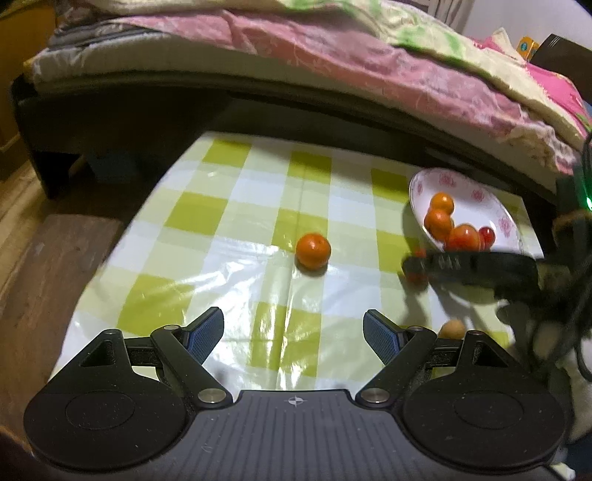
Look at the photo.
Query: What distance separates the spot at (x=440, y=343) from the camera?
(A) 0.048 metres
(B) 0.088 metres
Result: B
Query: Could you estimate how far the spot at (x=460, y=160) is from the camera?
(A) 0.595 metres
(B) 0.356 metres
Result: B
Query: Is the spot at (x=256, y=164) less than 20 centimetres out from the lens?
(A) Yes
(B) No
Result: B
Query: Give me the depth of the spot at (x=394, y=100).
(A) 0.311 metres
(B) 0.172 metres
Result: A
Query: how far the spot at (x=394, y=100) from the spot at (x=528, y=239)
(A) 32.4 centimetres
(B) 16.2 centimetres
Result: A
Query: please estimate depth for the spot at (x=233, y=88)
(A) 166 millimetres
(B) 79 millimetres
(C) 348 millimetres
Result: C
